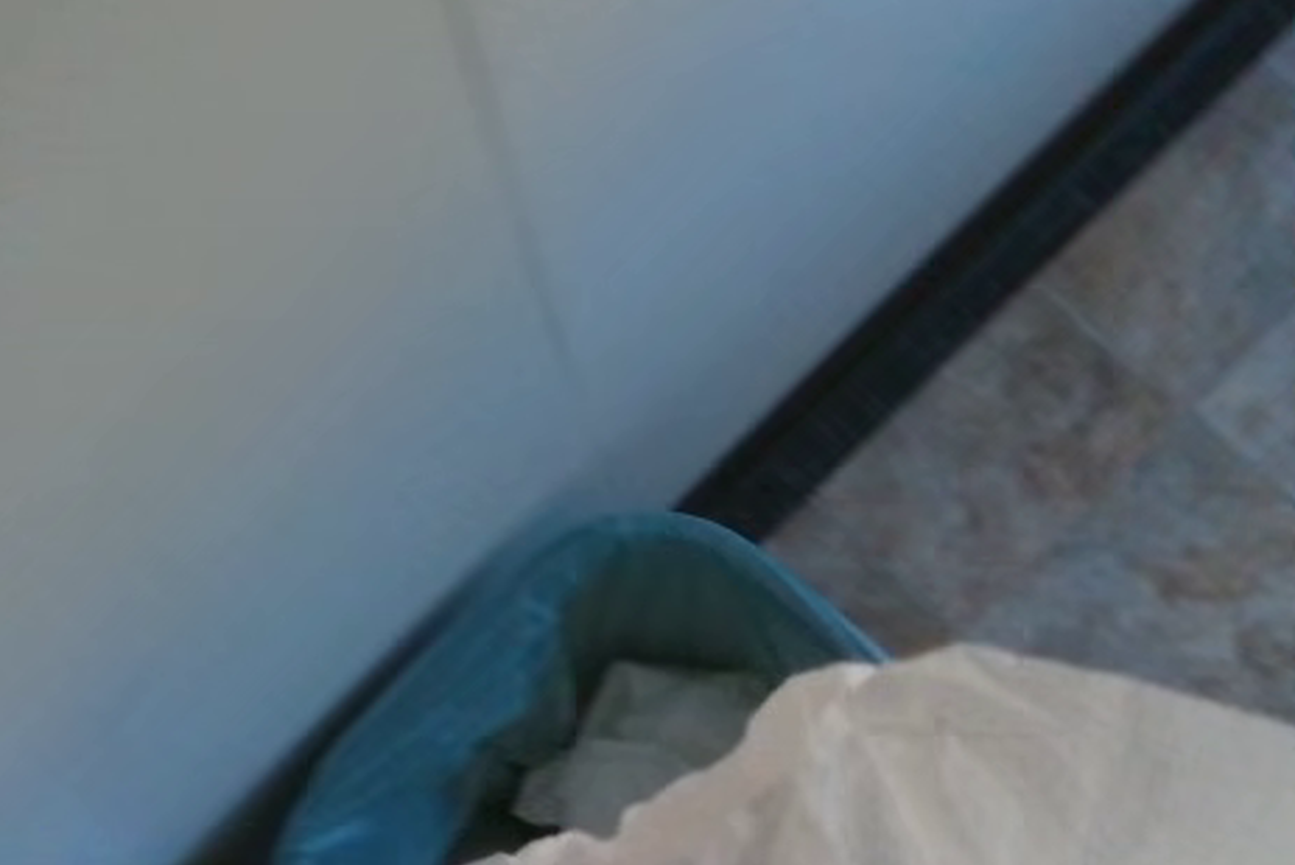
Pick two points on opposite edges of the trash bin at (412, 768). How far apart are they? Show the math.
Actual span ~ 22.6 cm
Opposite edges: (295, 806), (781, 566)
Span in pixels = sqrt((781 - 295)**2 + (806 - 566)**2) = 542 px
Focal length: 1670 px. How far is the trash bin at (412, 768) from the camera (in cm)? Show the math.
Distance = focal length * actual span / span in pixels = 1670 * 22.6 / 542 = 69.6 cm
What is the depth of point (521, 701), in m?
0.739
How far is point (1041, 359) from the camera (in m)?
1.085
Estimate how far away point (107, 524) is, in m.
0.418
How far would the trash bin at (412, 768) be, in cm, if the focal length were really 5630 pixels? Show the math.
Distance = focal length * actual span / span in pixels = 5630 * 22.6 / 542 = 234.8 cm
